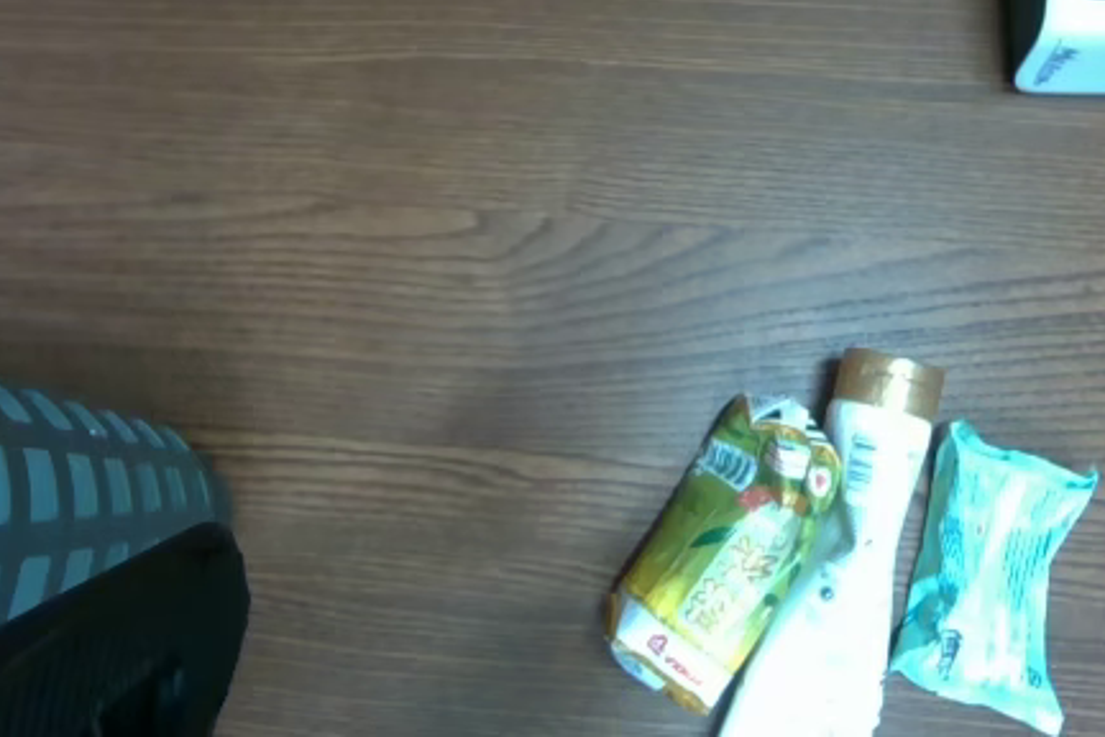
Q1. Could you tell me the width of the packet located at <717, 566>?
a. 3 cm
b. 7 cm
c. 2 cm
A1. b

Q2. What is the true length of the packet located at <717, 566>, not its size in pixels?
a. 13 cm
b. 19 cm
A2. a

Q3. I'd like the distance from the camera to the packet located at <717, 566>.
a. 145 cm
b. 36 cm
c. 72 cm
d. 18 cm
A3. b

